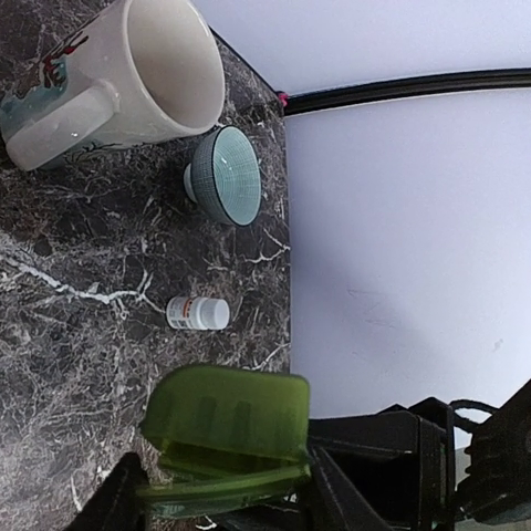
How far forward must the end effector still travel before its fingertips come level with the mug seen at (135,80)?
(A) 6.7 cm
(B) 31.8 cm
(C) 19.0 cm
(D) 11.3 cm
(D) 11.3 cm
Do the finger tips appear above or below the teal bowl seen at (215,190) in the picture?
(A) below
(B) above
(A) below
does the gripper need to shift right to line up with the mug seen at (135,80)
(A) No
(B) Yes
(A) No
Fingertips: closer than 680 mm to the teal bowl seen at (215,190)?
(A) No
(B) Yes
(B) Yes
